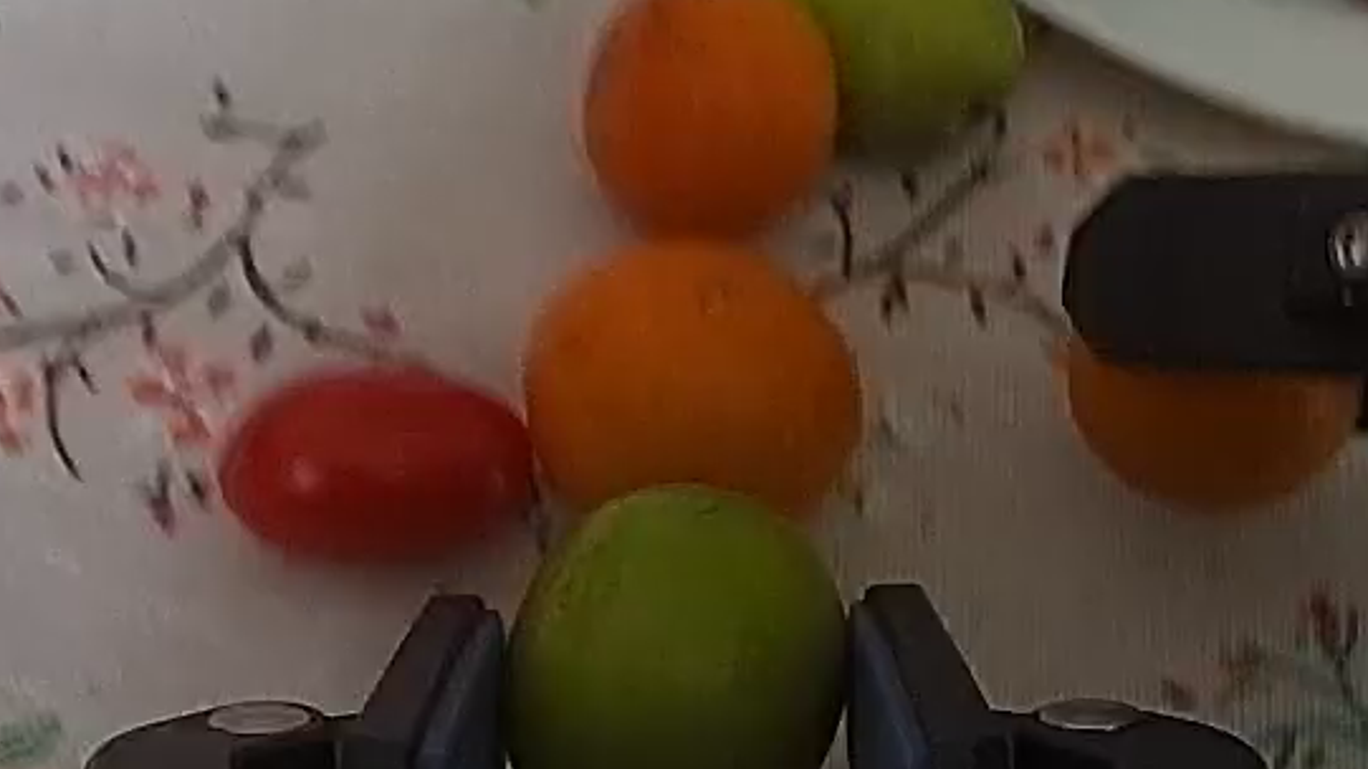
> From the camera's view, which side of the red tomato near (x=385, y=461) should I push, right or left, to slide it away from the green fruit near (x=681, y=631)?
right
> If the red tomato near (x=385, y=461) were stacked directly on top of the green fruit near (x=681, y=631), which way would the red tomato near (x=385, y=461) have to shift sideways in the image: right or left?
right
